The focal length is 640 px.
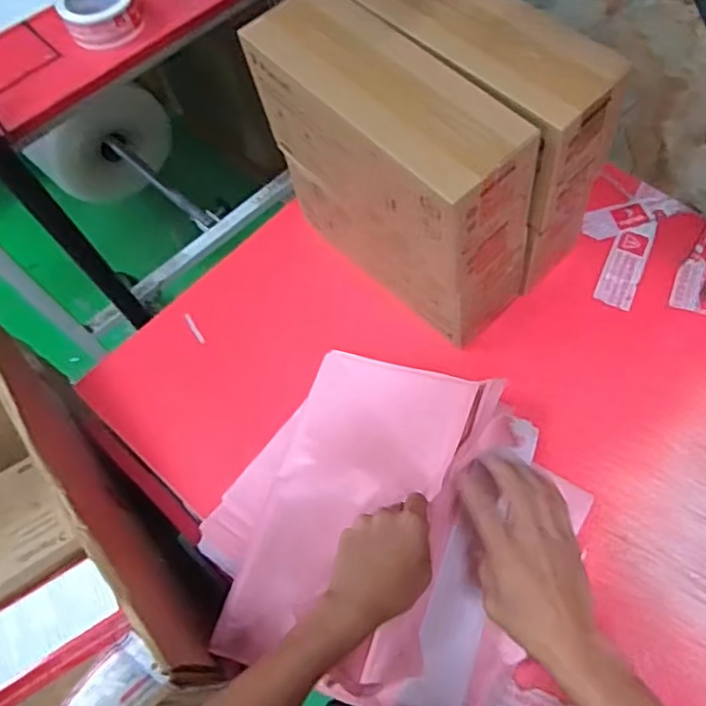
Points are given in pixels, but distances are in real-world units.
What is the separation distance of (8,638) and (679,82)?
2.28 m

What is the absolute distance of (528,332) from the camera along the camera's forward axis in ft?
2.46

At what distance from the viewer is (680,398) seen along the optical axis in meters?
0.70

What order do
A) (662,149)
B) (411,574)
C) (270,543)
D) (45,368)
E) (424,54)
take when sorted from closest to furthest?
(411,574) → (424,54) → (270,543) → (45,368) → (662,149)

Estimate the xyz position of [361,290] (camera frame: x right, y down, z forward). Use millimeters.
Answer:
(15, -89, 900)

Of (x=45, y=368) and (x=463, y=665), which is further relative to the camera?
(x=45, y=368)

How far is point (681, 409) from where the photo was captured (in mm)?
695

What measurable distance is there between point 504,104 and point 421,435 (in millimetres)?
335

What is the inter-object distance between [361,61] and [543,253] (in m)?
0.29

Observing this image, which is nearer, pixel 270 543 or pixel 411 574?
pixel 411 574

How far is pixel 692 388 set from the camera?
2.309 ft

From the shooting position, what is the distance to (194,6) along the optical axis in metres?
1.02

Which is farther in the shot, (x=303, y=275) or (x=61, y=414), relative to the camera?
(x=303, y=275)

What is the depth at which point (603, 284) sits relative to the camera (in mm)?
774

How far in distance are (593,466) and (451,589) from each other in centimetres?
20.3

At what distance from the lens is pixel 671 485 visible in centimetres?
65.5

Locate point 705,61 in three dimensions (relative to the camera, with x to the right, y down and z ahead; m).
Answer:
(1.199, -0.995, 2.021)

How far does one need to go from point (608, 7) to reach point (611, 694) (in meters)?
2.38

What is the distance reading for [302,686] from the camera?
465mm

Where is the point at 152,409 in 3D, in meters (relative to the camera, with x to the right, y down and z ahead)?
(-0.235, 0.066, 0.808)

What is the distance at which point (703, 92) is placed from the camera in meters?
1.97

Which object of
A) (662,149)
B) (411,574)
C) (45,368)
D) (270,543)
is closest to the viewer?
(411,574)

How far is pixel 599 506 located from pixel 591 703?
0.846 ft
